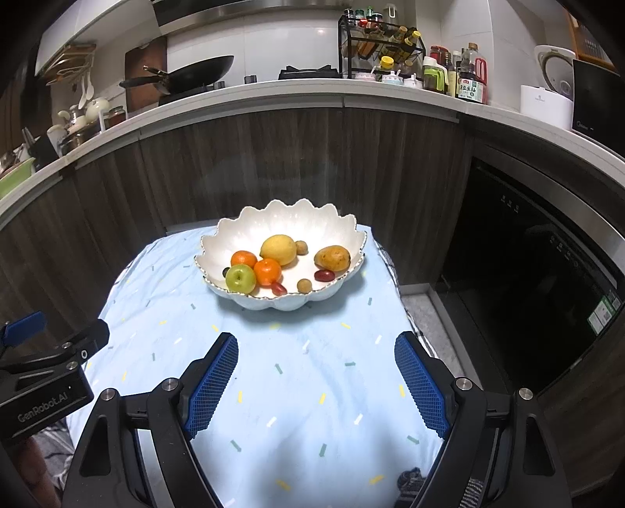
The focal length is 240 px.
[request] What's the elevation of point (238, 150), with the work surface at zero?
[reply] 15.9cm
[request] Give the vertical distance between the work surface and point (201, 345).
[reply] 0.0cm
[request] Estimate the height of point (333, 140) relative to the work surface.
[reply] 16.4cm
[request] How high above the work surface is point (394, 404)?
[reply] 0.0cm
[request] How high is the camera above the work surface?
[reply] 27.0cm
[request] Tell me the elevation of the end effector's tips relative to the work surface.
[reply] 16.0cm
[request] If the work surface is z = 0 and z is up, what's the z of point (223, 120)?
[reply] 24.9cm
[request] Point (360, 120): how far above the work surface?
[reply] 22.1cm
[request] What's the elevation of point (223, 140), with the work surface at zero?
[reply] 19.4cm
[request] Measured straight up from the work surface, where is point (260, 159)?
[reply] 12.2cm
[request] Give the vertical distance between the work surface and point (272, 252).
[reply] 4.2cm
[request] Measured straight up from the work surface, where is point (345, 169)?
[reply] 7.8cm
